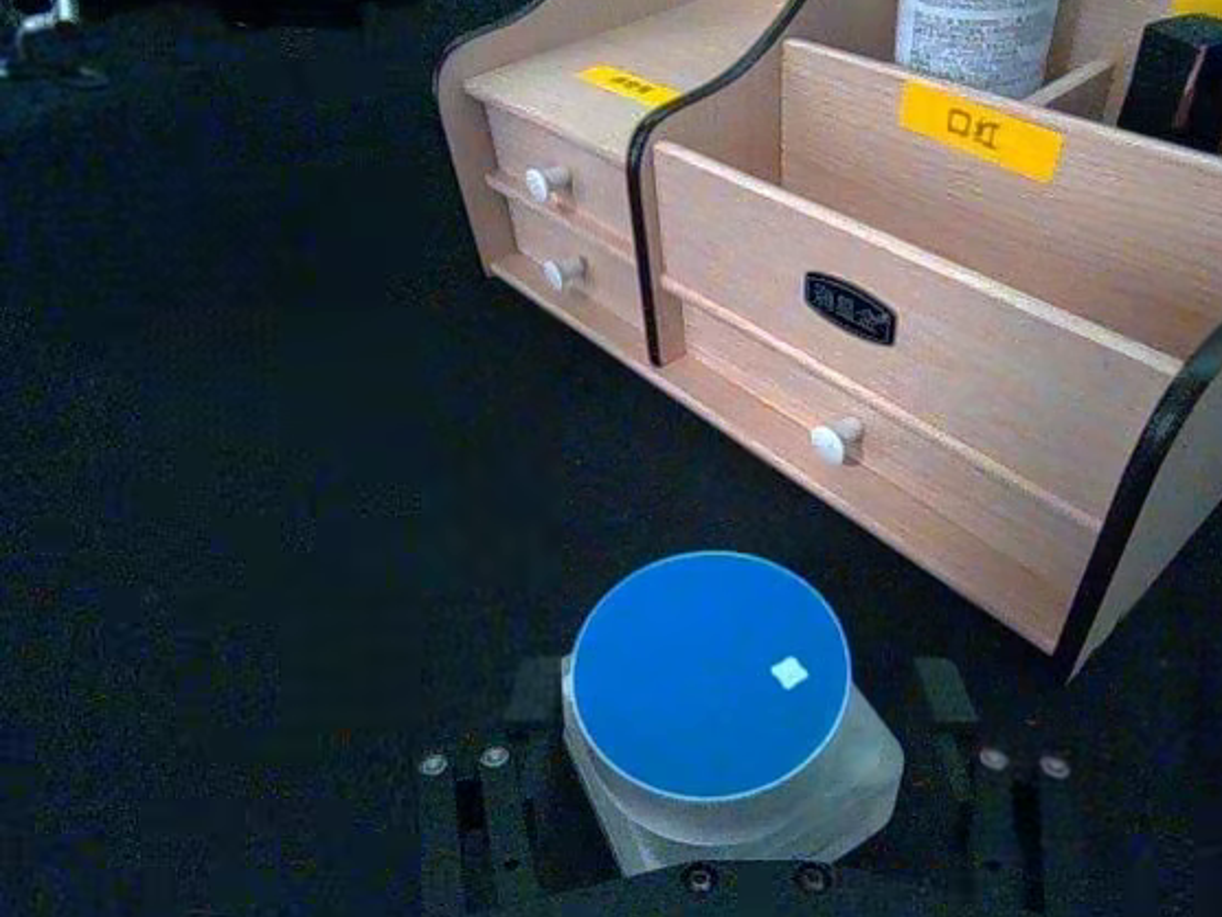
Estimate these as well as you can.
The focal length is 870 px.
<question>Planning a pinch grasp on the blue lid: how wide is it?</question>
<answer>0.053 meters</answer>
